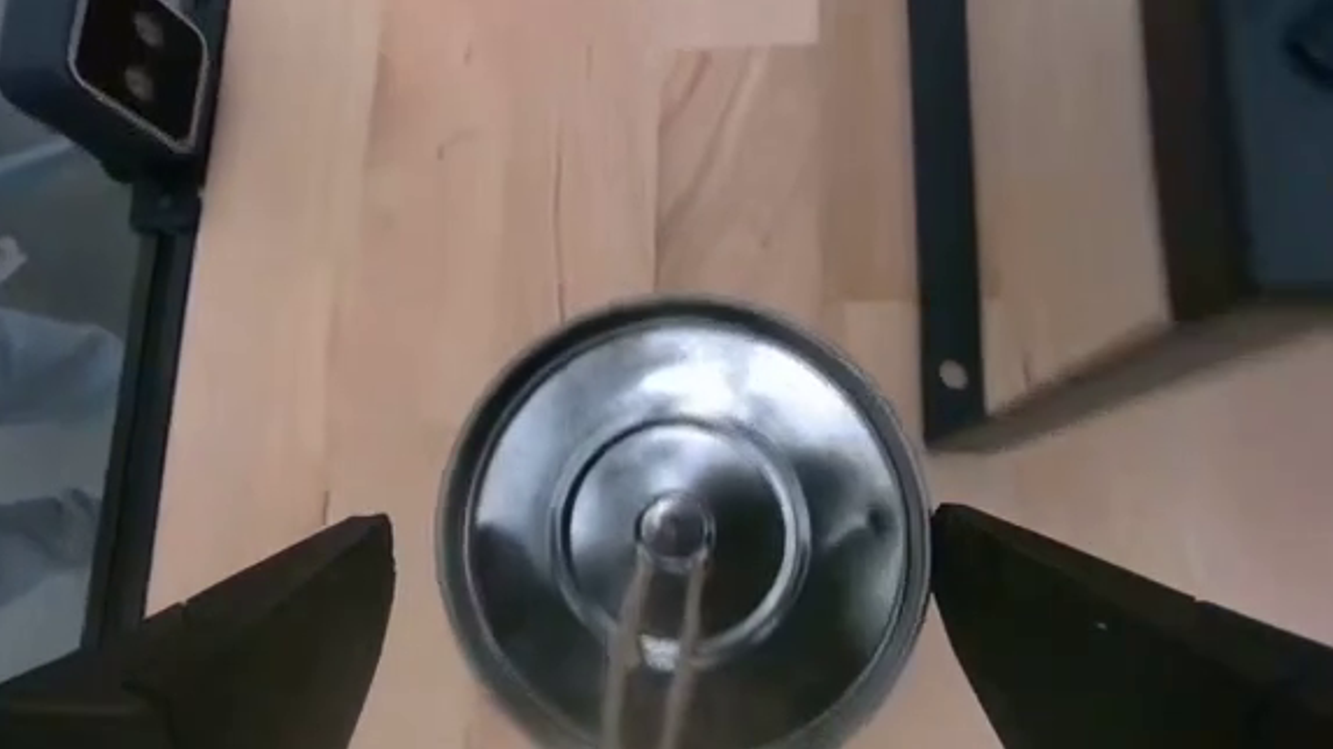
### Tell me the width of the round silvery holder at column 680, row 438 in the real world.
[A] 17.9 centimeters
[B] 6.5 centimeters
[C] 10.8 centimeters
[B] 6.5 centimeters

